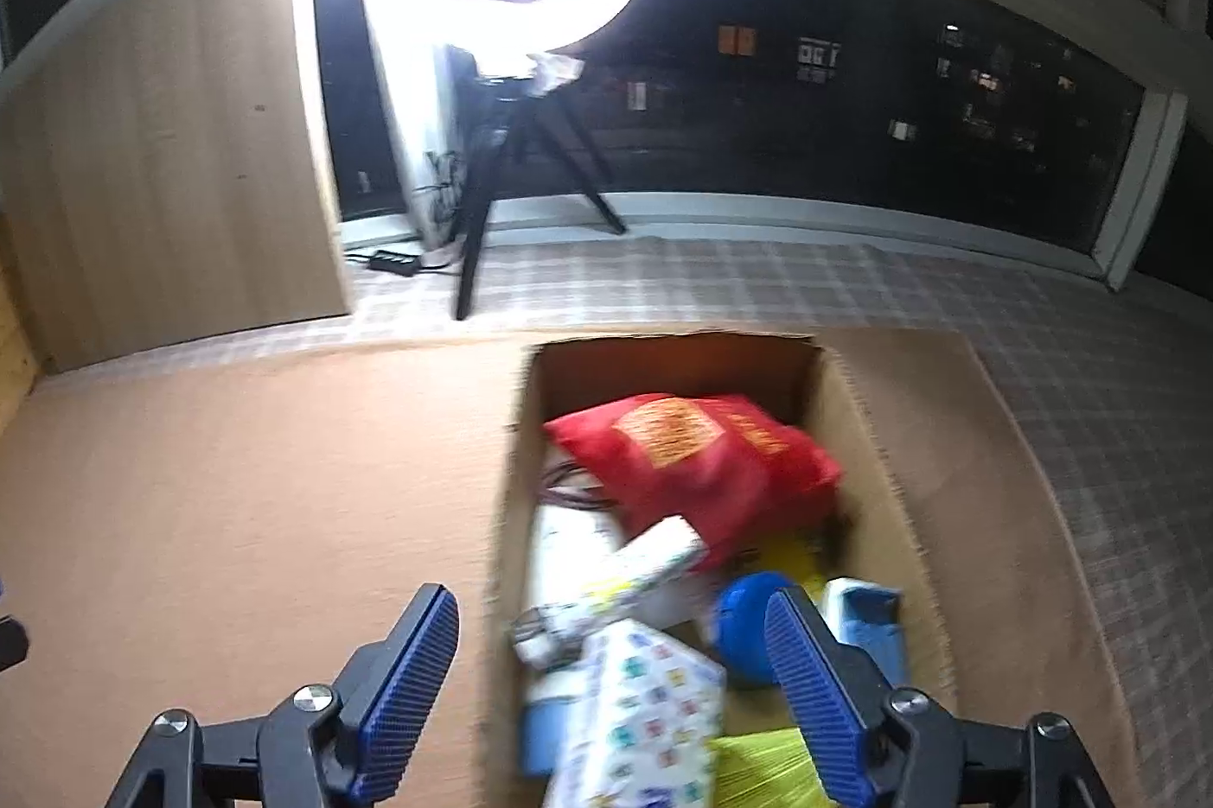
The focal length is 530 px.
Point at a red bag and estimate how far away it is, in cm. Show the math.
Position in the image: (715, 460)
Edges: (670, 395), (734, 550)
Apparent size = sqrt((734 - 670)**2 + (550 - 395)**2) = 168 px
Physical size ~ 7.8 cm
Depth = focal length * physical size / apparent size = 530 * 7.8 / 168 = 24.6 cm
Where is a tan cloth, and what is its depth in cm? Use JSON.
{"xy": [201, 538], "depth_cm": 28.0}
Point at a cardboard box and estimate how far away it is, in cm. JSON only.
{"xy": [801, 382], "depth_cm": 29.6}
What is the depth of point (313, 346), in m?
0.404
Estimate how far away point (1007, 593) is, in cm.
23.7
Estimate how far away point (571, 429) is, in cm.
25.6
